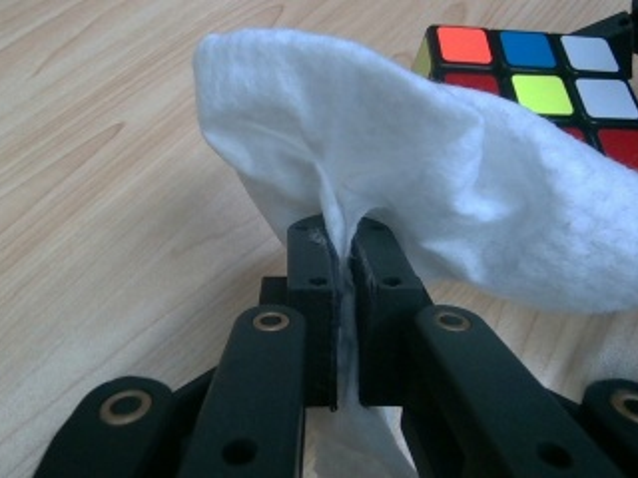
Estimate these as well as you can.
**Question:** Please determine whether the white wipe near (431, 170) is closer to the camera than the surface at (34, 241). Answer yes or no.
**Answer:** Yes.

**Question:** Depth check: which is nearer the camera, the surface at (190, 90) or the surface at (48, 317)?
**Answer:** The surface at (48, 317).

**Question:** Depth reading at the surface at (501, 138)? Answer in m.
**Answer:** 0.076 m.

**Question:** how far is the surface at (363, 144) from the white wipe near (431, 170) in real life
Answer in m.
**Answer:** 0.015 m.

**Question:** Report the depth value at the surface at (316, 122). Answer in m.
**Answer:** 0.090 m.

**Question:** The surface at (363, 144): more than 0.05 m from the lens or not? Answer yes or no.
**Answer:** Yes.

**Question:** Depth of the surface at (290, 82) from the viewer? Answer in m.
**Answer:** 0.086 m.

